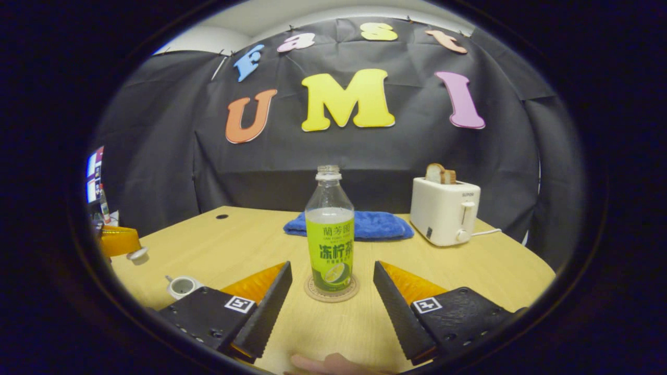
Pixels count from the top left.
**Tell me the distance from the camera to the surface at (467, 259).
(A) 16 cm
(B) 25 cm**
(B)

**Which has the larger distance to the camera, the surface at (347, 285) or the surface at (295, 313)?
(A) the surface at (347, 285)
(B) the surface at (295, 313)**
(A)

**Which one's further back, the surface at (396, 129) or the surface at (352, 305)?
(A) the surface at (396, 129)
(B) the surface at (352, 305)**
(A)

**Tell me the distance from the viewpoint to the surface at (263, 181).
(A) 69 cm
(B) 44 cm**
(A)

